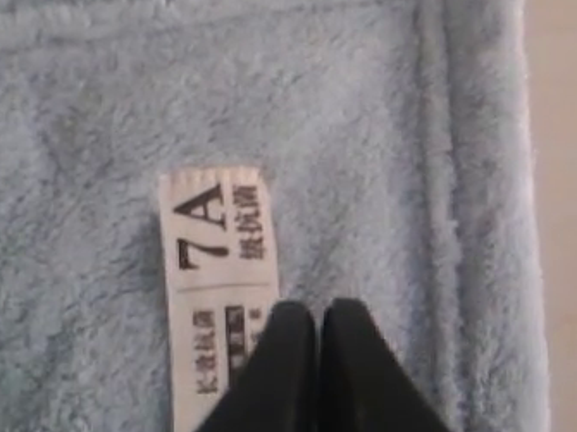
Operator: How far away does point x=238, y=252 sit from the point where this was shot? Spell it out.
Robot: six inches
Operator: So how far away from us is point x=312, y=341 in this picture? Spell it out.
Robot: four inches
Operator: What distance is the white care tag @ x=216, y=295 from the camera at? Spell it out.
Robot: six inches
